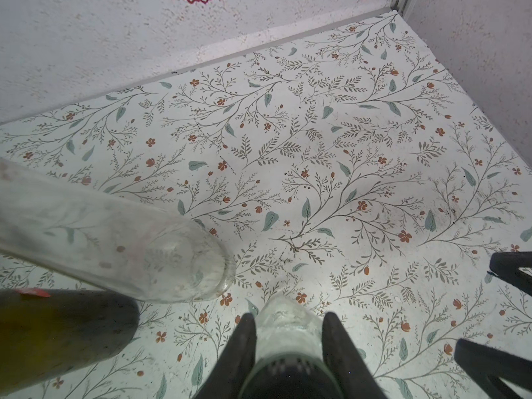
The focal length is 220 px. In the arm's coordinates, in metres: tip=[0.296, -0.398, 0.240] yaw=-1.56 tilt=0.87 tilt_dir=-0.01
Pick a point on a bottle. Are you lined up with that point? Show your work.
Bottle: pixel (56, 330)
Going straight down, the gripper lands at: (289, 306)
Error right in the picture ≈ -0.210 m
Error up in the picture ≈ -0.015 m
Picture right, in the arm's axes = (cos(yaw), sin(yaw)) = (cos(-1.56), sin(-1.56)) = (0.011, -1.000)
Picture up, in the arm's axes = (-sin(yaw), cos(yaw)) = (1.000, 0.011)
Move = error right × picture right + error up × picture up = -0.210 × (0.011, -1.000) + (-0.015) × (1.000, 0.011) = (-0.017, 0.210) m
New position = tip + move = (0.296, -0.398) + (-0.017, 0.210) = (0.279, -0.188) m
Length of the move = √((-0.017)² + 0.210²) = 0.211 m
Lined up (within 0.02 m)? 0.211 ≥ 0.02, so no
